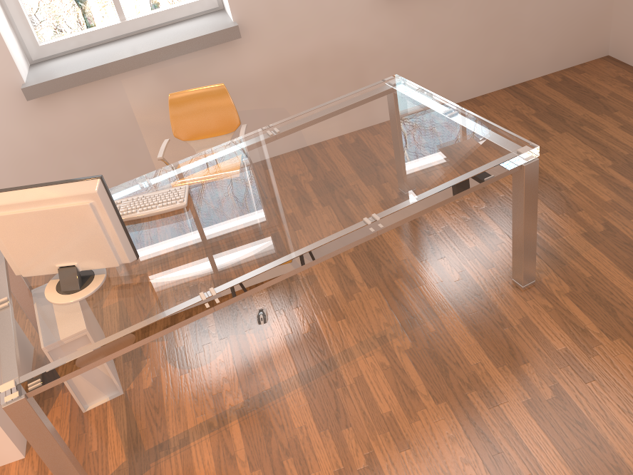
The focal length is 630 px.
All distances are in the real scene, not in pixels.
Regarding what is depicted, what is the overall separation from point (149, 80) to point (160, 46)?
24cm

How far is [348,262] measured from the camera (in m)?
3.44

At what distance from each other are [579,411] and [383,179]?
1185 mm

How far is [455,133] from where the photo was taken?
9.27 feet

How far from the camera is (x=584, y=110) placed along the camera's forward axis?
4.24 meters

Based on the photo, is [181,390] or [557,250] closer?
[181,390]

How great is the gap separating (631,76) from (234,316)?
3.28m

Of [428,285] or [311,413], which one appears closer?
[311,413]

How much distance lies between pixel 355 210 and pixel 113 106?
218 cm

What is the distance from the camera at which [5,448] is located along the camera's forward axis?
2.70m

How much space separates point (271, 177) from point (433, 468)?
1375 mm

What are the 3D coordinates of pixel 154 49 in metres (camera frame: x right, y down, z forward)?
(-0.97, -1.12, 3.78)

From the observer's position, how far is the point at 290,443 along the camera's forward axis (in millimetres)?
2570

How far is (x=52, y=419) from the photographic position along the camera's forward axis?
2.92 m

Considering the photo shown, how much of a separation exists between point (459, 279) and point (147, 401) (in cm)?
161

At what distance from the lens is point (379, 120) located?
3.05 metres

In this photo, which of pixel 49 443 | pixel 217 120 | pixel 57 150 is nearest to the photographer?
pixel 49 443

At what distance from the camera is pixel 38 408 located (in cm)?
220

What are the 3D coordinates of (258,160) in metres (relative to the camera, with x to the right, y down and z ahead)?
(-0.27, -0.36, 2.97)

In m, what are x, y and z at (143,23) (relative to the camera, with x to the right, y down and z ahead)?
(-1.11, -1.38, 4.08)

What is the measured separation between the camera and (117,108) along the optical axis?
398 cm

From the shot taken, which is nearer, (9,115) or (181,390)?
(181,390)

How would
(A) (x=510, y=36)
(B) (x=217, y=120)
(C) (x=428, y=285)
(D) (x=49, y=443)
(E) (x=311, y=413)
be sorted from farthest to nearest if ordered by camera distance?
(A) (x=510, y=36) → (B) (x=217, y=120) → (C) (x=428, y=285) → (E) (x=311, y=413) → (D) (x=49, y=443)
